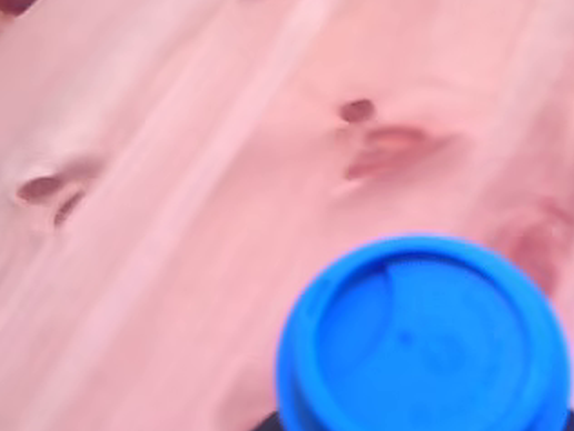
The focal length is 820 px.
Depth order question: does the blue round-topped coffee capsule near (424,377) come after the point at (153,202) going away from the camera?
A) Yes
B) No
B
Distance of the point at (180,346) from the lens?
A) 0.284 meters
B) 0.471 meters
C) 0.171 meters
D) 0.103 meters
A
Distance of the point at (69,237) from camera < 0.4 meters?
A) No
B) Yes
B
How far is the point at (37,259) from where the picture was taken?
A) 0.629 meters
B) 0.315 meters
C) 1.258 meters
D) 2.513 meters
B
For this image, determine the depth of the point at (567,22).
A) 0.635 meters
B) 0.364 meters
B
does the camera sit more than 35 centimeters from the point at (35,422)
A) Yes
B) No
B
